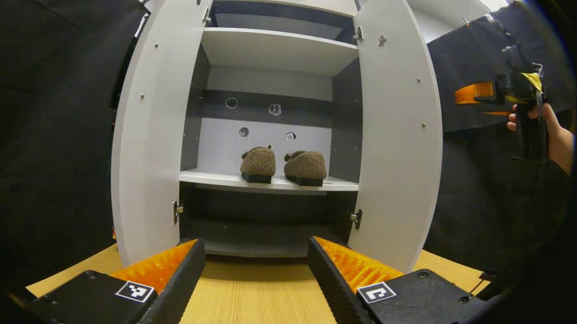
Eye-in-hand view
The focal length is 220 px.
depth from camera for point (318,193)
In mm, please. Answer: around 802 mm
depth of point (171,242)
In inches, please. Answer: around 15.2 in
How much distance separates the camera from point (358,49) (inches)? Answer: around 20.3 in
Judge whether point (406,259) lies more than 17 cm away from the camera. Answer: yes
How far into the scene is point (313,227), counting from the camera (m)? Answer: around 0.712 m
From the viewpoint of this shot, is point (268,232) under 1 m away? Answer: yes
